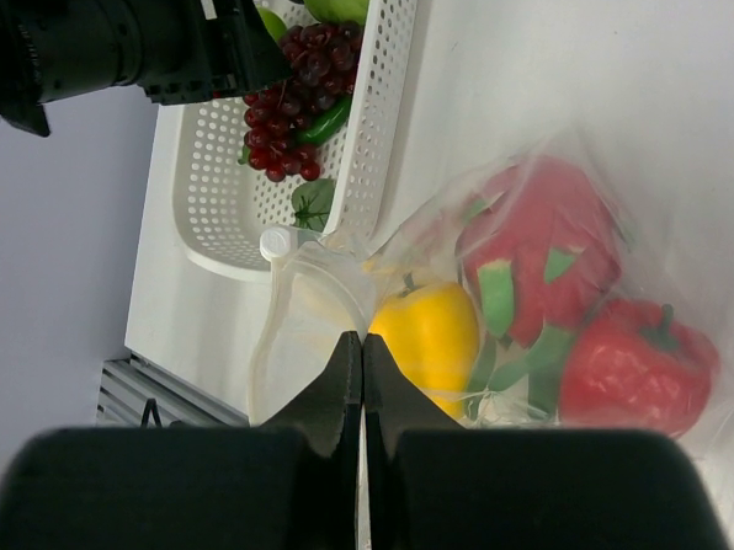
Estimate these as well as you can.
distance between the red fruit seen at [634, 363] and the red pepper seen at [536, 259] (mm) = 84
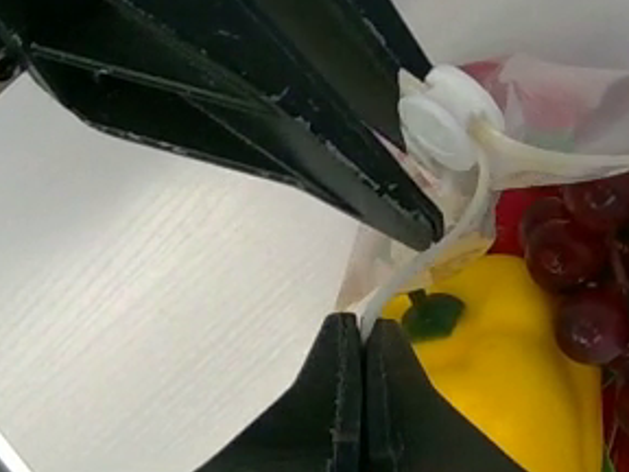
distance between the spot at [368, 103] and the yellow pepper seen at [507, 368] (mm) = 98
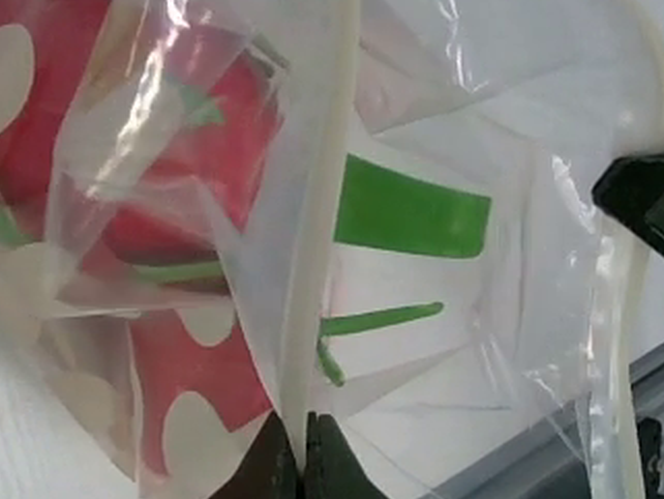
distance between the spot at [232, 162] and the spot at [15, 191] (mm) = 88
